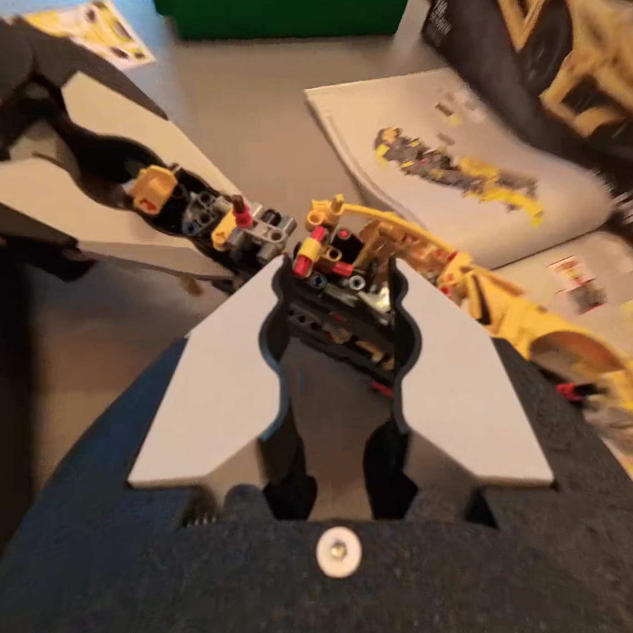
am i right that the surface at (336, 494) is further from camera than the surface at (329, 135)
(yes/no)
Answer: no
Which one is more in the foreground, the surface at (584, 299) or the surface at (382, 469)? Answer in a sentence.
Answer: The surface at (382, 469) sits closer.
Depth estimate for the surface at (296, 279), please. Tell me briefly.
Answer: Estimated at 154 mm.
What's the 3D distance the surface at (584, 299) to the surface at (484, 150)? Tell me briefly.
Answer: 183 mm or so.
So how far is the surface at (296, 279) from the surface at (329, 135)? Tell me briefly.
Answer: About 261 mm, straight-line.
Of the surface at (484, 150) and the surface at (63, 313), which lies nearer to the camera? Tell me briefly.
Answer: Going with the surface at (63, 313).
